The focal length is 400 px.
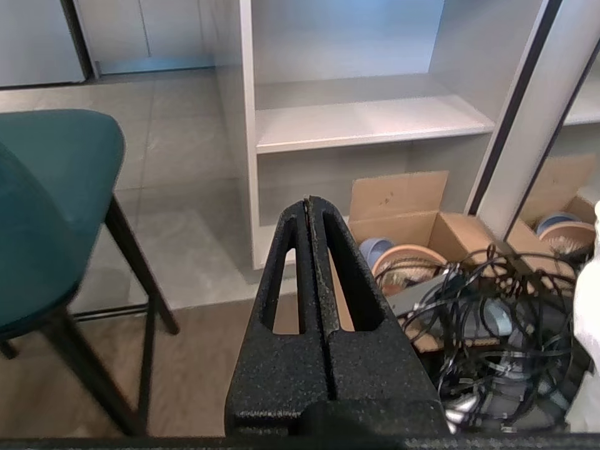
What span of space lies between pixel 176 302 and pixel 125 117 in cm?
119.4

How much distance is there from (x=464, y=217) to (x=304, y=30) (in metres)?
0.619

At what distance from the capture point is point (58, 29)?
199.6 cm

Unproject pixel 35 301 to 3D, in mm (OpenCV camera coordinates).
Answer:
(-259, 75, 378)

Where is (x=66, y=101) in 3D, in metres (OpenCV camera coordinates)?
(-1.212, -0.641, 2.020)

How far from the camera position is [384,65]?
1.112 metres

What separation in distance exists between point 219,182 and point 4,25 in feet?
4.970

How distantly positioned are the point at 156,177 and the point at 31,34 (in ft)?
4.067

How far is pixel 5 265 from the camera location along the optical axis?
0.330m

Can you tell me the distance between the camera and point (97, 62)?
2208mm

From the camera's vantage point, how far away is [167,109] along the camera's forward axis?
6.430 ft

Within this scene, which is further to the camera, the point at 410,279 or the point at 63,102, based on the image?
the point at 63,102

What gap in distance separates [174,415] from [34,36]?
2104 millimetres

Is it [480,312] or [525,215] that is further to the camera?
[525,215]

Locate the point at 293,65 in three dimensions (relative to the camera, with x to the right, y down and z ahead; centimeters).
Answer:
(-1.8, -41.7, 105.6)

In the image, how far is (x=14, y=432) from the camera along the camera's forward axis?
0.802 meters

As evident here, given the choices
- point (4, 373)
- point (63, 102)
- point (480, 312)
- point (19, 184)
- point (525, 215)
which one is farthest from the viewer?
point (63, 102)

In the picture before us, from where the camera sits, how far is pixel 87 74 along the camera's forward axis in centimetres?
219.8

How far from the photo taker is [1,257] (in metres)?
0.322

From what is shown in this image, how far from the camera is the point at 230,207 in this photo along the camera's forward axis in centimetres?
139.0

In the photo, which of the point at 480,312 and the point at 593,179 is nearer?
the point at 480,312

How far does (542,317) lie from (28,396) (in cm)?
104.2

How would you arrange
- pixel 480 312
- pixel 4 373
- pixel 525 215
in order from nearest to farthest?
1. pixel 480 312
2. pixel 4 373
3. pixel 525 215
